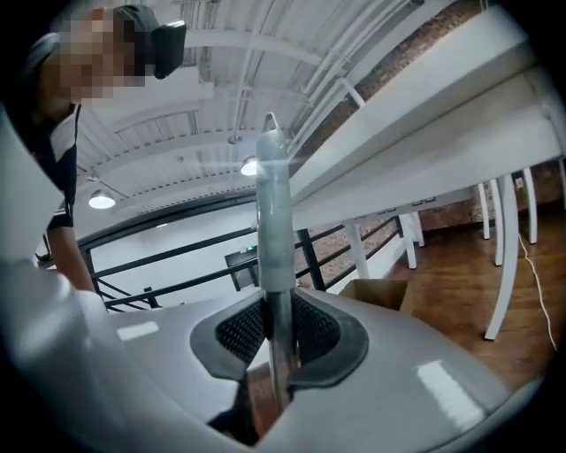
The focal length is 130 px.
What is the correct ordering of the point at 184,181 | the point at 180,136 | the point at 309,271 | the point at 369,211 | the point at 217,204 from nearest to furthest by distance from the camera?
the point at 369,211 < the point at 217,204 < the point at 309,271 < the point at 180,136 < the point at 184,181

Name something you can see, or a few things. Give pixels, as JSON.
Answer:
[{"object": "pole", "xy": [272, 221]}]

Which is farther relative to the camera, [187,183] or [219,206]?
[187,183]

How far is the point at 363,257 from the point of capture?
705 millimetres

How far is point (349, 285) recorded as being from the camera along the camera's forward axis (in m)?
0.633

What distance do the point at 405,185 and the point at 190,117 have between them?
2.857 m

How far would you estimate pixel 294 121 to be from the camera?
104.67 inches

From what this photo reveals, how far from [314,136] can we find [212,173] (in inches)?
118.68

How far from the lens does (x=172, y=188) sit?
3.244m

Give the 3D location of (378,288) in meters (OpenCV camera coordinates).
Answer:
(0.469, 0.329, 0.534)

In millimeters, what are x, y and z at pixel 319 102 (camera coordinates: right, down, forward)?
(622, -2020, 1784)

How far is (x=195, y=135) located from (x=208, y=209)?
2507 mm

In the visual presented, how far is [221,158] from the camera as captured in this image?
3.110 m

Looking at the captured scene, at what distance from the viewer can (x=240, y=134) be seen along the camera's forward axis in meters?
2.407

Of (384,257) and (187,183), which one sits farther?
(187,183)

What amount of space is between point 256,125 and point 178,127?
1543mm

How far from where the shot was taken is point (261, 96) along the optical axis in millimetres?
1649

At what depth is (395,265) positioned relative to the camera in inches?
39.47
